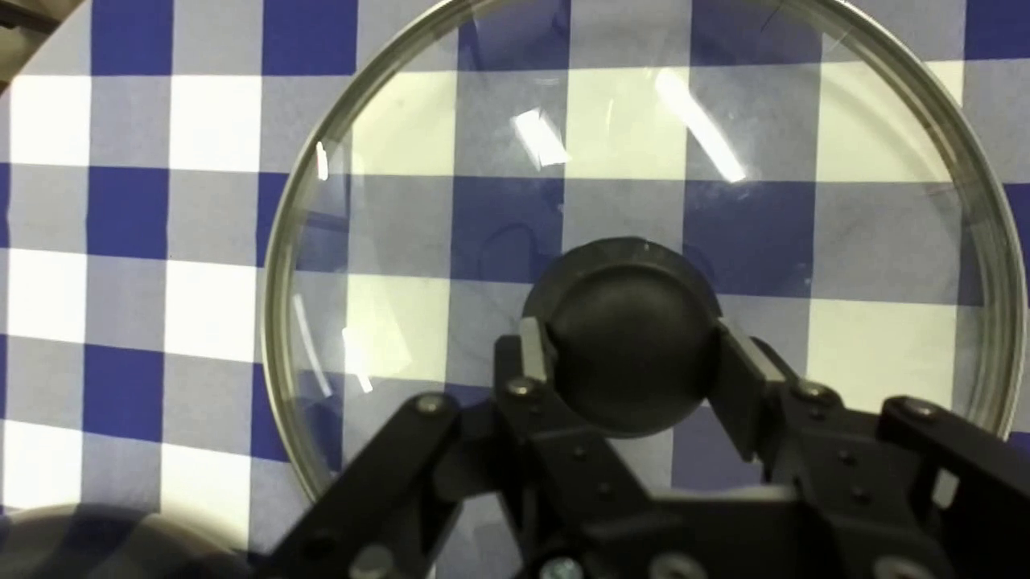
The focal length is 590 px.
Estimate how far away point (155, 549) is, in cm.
21.6
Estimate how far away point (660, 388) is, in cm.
15.7
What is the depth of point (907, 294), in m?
0.197
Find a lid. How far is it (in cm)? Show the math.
Position in the image: (735, 129)
Endpoints: (267, 258), (1001, 192)
Span in the image = sqrt((1001 - 267)**2 + (258 - 192)**2) = 737 px
True span ~ 24.2 cm
Distance = focal length * true span / span in the image = 590 * 24.2 / 737 = 19.4 cm
